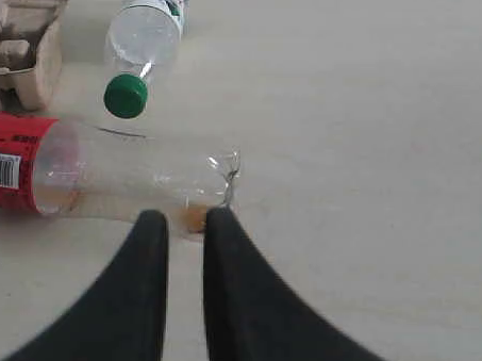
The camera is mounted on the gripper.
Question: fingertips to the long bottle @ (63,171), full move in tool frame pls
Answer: left by 0.080 m, down by 0.091 m, forward by 0.212 m

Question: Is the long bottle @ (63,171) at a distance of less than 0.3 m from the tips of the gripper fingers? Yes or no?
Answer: yes

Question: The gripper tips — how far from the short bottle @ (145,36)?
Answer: 0.343 m

